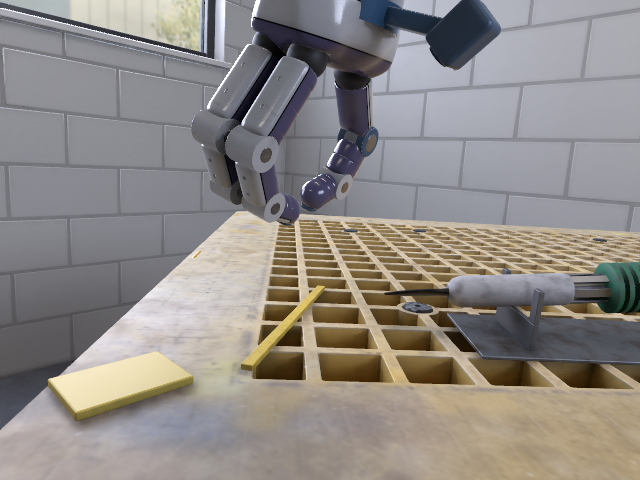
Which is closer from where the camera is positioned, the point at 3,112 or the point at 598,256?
the point at 598,256

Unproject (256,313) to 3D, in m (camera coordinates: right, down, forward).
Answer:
(-0.053, 0.062, 0.387)

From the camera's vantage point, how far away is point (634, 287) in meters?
0.339

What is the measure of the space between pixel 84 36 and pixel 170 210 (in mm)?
866

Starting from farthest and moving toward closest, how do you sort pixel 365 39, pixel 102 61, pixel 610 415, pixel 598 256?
pixel 102 61 > pixel 598 256 > pixel 610 415 > pixel 365 39

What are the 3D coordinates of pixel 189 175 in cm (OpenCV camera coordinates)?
(-69.3, -34.2, 245.3)

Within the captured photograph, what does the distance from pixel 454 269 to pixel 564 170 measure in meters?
1.482

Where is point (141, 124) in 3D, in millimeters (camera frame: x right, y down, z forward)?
(-859, -556, 2224)

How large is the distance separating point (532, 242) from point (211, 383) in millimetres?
828

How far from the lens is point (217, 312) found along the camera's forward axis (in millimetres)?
384

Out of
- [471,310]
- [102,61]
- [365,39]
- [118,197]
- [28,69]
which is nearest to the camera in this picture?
[365,39]

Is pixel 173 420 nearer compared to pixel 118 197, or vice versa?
pixel 173 420

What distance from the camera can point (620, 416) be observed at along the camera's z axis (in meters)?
0.254

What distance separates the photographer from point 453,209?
216.2 cm

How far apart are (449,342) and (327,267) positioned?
0.926 feet

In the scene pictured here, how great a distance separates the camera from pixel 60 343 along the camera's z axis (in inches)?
83.06

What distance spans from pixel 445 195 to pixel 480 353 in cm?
194.3

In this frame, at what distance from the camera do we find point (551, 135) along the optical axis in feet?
6.062

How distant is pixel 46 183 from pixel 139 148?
44.4 cm

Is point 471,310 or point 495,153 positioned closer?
point 471,310

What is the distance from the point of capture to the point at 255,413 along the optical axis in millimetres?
235

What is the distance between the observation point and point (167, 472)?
187mm

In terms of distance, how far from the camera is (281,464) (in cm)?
19.6
